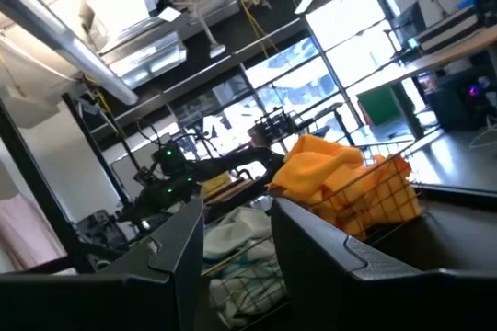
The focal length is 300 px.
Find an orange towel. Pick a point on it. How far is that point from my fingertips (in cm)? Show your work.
Where the fingertips would meet: pixel (246, 217), depth: about 10.9 cm
Orange towel: pixel (360, 196), depth: about 48.7 cm
Ahead = object depth - fingertip depth = 48.7 - 10.9 = 37.8 cm
Right of the fingertips: about 22.3 cm
Down from the fingertips: about 3.1 cm
Distance = sqrt(ahead^2 + right^2 + down^2) = sqrt(37.8^2 + 22.3^2 + 3.1^2) = 44.0 cm
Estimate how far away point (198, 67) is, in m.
4.822
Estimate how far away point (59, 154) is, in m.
3.702
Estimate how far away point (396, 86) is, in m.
3.357
